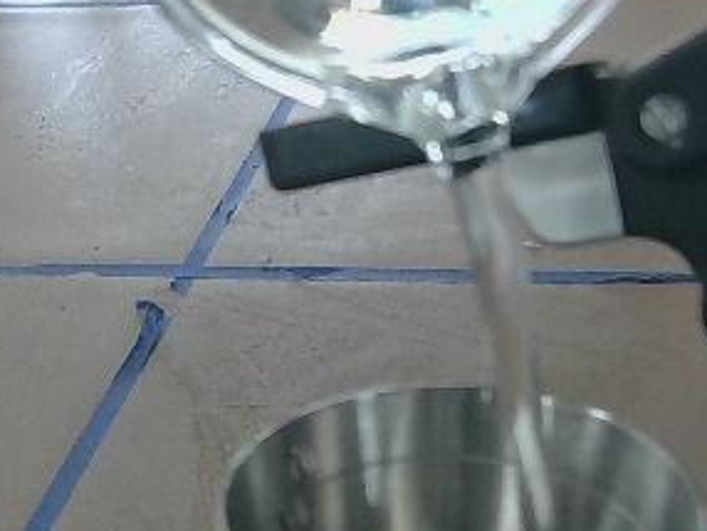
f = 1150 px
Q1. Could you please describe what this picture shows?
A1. A clear liquid is being poured from a transparent container into a shiny metal vessel, above a tan surface marked with strips of blue tape, with a black gripper-like part at the right.

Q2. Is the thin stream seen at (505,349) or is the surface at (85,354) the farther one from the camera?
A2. My answer is the surface at (85,354).

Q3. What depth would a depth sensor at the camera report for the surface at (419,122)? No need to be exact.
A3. Approximately 17 cm.

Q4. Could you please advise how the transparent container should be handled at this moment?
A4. Hold it firmly and tilt it slowly.

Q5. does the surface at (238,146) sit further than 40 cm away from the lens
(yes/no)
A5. Yes

